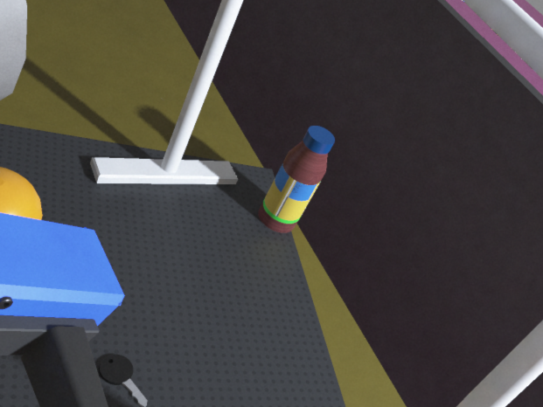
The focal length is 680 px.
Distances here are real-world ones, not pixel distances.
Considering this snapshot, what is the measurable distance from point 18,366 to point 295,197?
0.319 meters

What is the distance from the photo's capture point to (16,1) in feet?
0.917

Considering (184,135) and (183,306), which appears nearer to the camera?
(183,306)

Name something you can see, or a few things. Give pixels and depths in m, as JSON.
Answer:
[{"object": "bottle", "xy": [296, 181], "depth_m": 0.708}, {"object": "key", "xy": [121, 375], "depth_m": 0.548}]

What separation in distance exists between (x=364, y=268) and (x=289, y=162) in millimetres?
488

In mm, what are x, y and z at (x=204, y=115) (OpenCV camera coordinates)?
(-85, -111, 864)

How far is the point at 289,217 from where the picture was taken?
2.428 feet

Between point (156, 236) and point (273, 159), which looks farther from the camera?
point (273, 159)

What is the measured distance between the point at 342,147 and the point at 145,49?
406 mm

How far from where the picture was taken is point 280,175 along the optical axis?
722 millimetres

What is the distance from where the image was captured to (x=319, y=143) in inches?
26.95

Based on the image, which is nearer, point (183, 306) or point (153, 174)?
point (183, 306)

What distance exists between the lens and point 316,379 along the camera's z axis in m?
0.622

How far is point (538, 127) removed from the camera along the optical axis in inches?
33.76

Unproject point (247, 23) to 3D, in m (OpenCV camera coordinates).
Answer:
(-0.049, -0.377, 1.431)

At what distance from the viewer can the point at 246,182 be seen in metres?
0.796

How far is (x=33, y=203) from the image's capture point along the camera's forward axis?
56.6 cm

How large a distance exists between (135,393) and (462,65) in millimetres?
659
